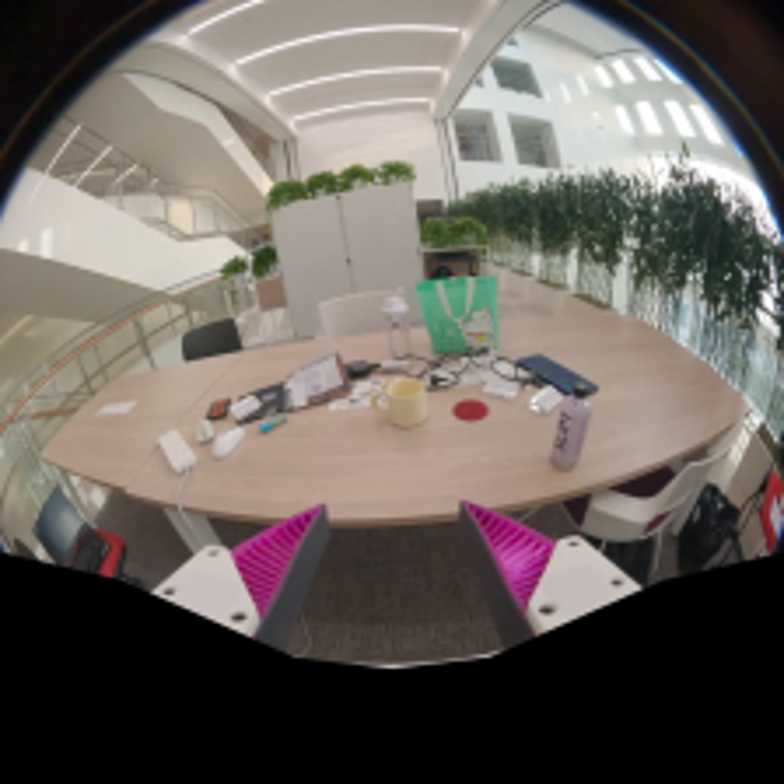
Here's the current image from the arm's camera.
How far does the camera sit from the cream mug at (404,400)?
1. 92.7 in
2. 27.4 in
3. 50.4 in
2.
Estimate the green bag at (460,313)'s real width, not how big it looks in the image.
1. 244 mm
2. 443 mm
1.
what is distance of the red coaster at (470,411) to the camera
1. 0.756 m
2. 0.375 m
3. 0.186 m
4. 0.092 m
1.
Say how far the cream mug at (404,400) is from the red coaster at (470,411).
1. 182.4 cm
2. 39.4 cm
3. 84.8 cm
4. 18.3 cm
4.
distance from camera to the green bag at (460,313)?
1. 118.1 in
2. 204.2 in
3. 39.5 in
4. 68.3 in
3.
